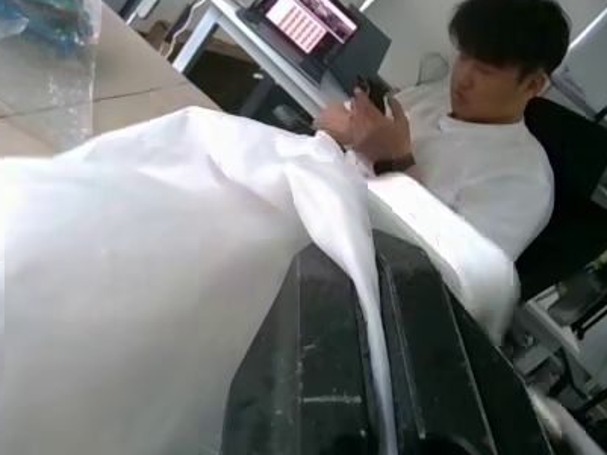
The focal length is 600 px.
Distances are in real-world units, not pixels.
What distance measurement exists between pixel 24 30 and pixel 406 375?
495 mm

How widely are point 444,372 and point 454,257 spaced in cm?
4.6

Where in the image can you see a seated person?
[462,139]

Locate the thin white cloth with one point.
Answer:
[85, 351]

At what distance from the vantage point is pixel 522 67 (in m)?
1.069

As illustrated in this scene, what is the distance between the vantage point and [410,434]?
0.060 meters

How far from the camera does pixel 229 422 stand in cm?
6.3

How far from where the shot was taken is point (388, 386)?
0.066 m

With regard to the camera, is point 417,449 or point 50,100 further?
point 50,100

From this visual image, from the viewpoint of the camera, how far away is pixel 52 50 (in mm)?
484

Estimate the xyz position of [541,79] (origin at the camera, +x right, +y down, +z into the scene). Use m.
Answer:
(0.440, -0.276, 1.102)

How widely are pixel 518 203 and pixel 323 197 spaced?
3.559 ft

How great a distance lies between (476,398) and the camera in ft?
0.202

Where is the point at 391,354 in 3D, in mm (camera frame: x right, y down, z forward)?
(10, 14, 66)

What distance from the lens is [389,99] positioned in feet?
3.560

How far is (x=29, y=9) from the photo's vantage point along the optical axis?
46.8 centimetres

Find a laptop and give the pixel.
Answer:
(303,9)

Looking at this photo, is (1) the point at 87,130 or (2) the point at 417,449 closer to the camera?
(2) the point at 417,449
